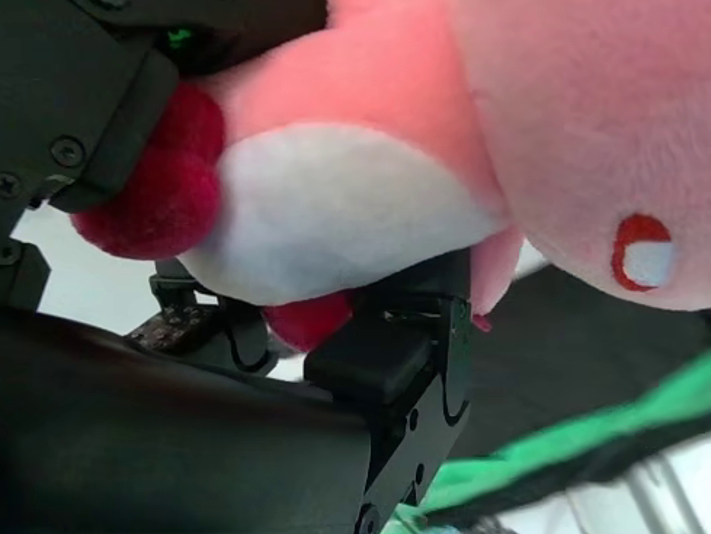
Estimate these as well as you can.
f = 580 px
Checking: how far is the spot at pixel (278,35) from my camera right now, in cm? approximately 9 cm
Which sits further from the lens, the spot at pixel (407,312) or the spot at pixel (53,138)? the spot at pixel (407,312)
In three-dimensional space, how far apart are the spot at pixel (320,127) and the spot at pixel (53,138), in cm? approximately 3 cm
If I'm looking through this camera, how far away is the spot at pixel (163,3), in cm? approximately 8 cm
